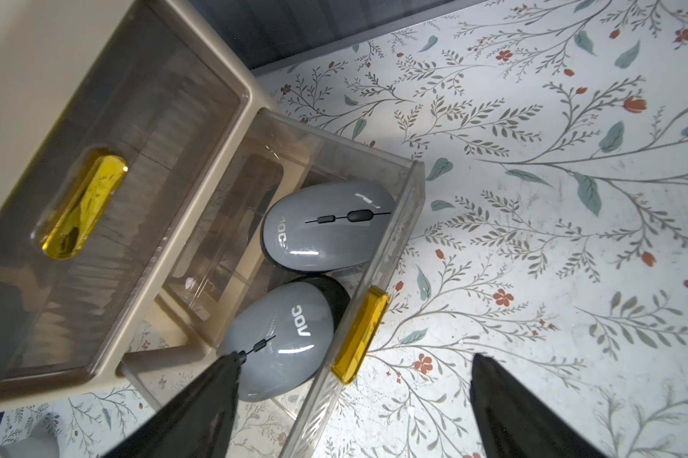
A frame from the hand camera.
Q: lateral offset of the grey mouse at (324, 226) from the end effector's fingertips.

My estimate is 3 cm left.

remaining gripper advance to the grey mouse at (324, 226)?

11 cm or so.

